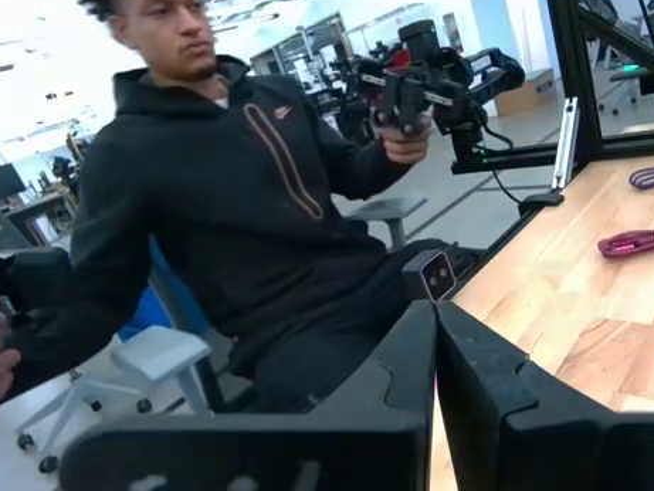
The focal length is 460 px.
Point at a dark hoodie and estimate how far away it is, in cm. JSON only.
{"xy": [209, 178], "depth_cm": 57.7}
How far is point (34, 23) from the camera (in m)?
3.227
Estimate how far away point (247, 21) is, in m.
4.189
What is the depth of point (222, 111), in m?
0.603
